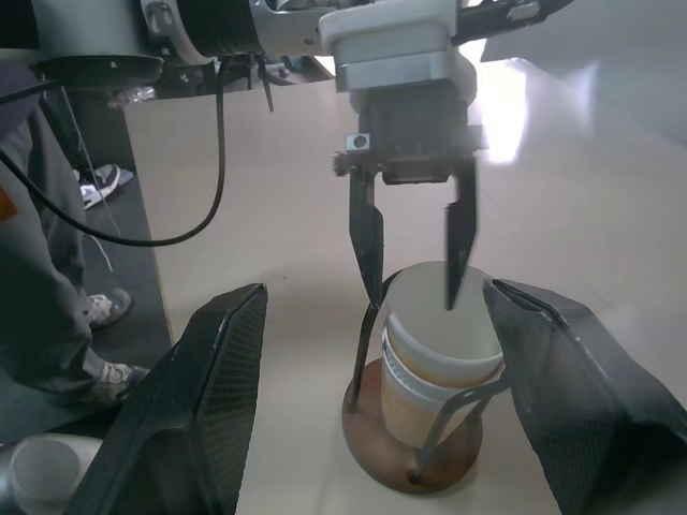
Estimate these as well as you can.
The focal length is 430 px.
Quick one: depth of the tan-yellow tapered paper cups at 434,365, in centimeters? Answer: Roughly 20.6 cm.
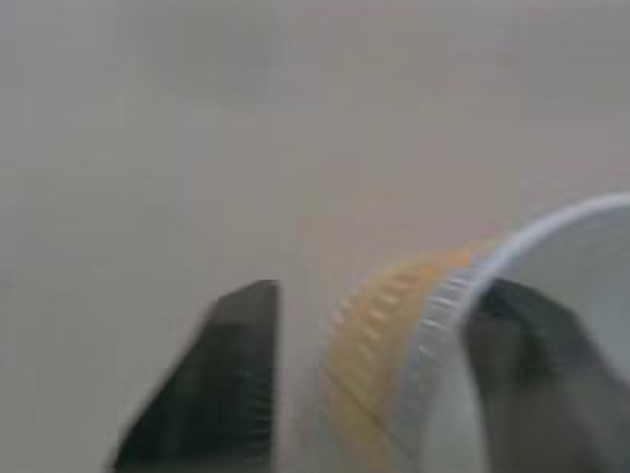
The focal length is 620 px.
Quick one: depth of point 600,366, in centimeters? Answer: Roughly 7.4 cm.
